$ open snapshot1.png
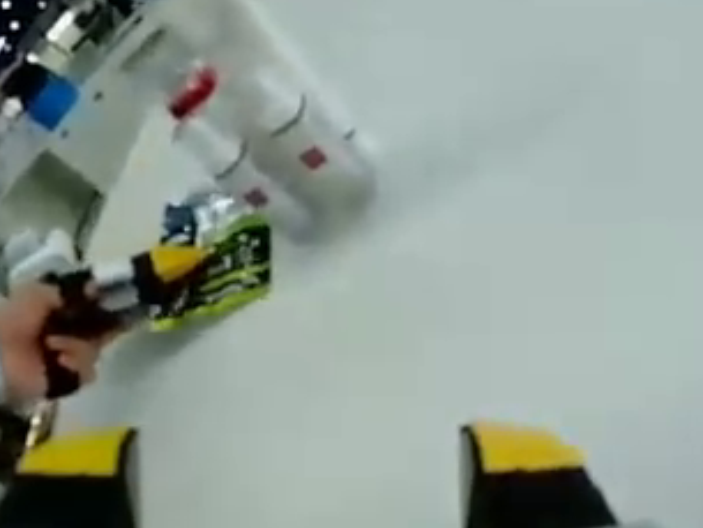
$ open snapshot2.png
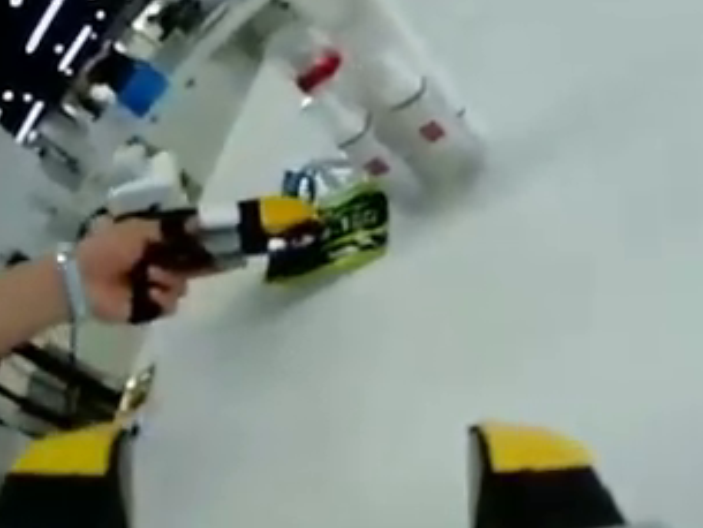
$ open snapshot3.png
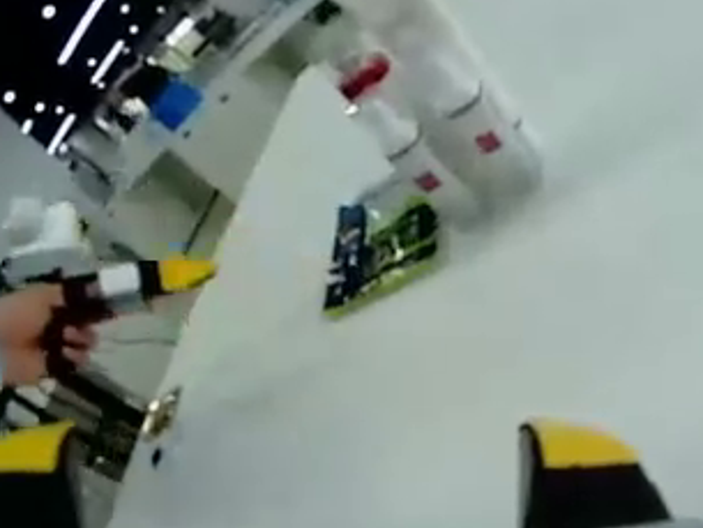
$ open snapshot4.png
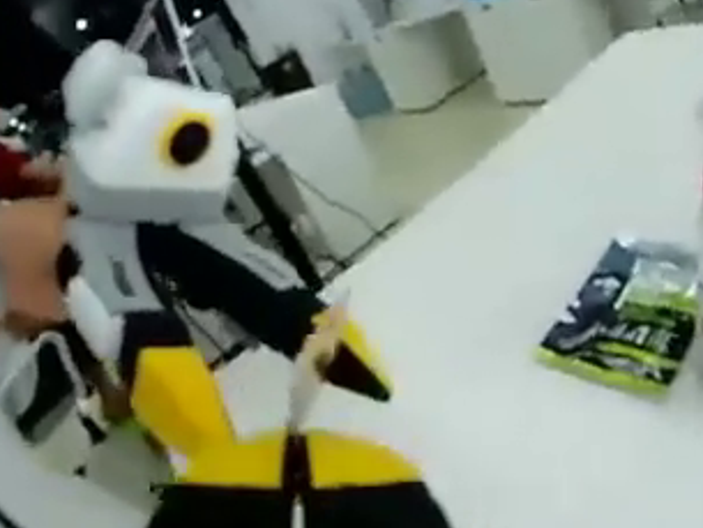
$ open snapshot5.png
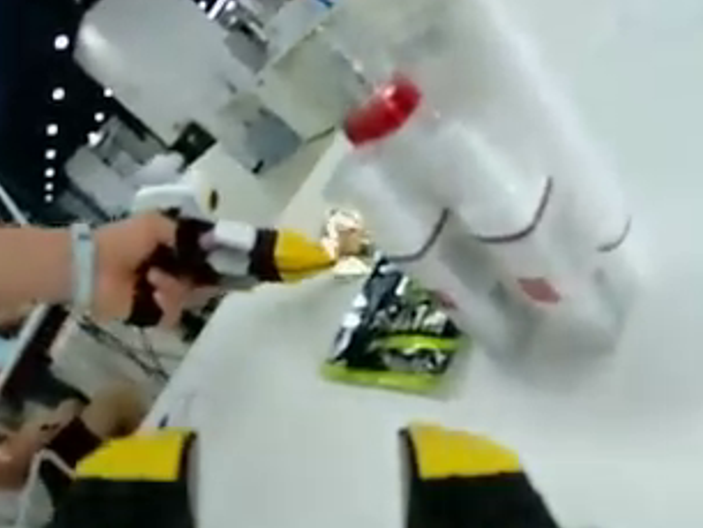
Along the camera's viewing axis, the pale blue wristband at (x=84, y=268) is 13.0 in out.
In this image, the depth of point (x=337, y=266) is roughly 15.6 in.
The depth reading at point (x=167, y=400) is 20.6 in.
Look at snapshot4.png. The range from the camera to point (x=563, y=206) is 19.7 in.
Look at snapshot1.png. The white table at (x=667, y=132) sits 8.2 in from the camera.
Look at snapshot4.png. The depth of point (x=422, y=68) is 135.1 in.
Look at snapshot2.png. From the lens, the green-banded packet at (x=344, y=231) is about 15.9 in away.
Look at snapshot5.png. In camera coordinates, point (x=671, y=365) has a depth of 6.1 in.
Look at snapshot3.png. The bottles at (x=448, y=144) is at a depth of 12.3 in.
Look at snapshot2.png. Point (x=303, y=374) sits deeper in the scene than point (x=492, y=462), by 10.4 in.
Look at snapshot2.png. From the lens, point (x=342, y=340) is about 13.8 in away.
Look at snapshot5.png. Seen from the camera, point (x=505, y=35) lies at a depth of 5.3 in.
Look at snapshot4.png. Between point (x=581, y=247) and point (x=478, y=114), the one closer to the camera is point (x=581, y=247).
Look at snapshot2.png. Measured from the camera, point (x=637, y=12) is 11.9 in away.
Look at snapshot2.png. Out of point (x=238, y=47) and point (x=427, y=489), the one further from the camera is point (x=238, y=47).
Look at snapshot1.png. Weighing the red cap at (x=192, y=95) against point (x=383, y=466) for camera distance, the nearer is point (x=383, y=466).
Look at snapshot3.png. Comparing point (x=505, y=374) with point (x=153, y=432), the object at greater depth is point (x=153, y=432).
